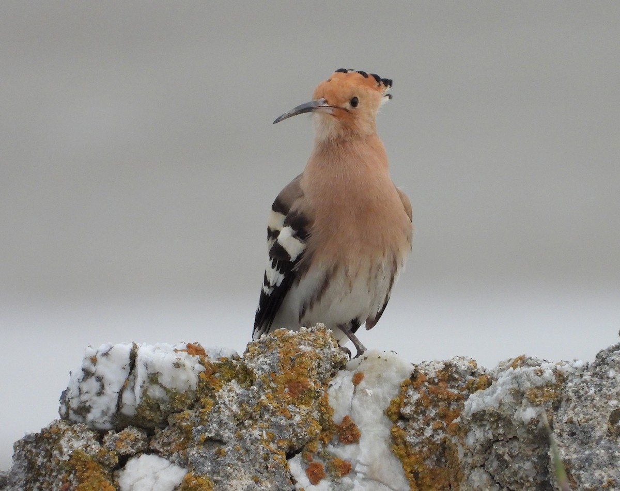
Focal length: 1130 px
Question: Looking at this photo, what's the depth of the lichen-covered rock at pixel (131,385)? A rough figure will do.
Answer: Close to 0.75 m.

